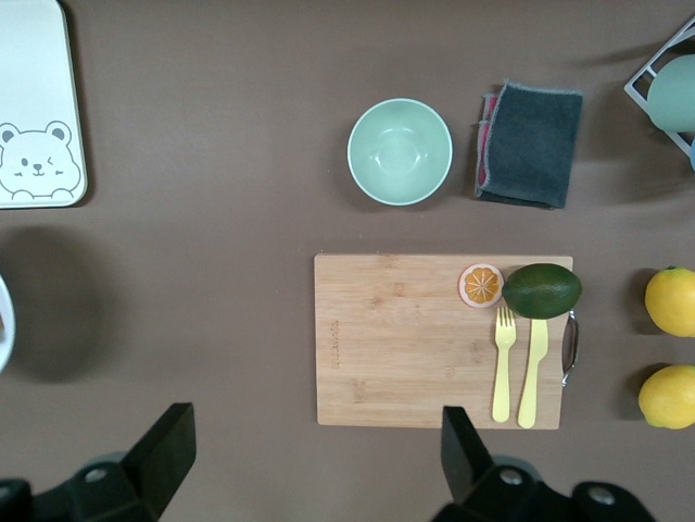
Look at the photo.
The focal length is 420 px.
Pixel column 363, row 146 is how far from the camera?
51.3 centimeters
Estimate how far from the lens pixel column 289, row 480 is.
61.7 centimeters
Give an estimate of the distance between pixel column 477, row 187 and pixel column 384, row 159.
12.0 centimeters
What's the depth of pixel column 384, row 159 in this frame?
53.0 centimeters
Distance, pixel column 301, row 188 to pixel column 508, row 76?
29.5 centimeters
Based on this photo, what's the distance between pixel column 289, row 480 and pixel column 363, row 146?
48.6 centimeters
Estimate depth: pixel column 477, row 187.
52.3 centimeters
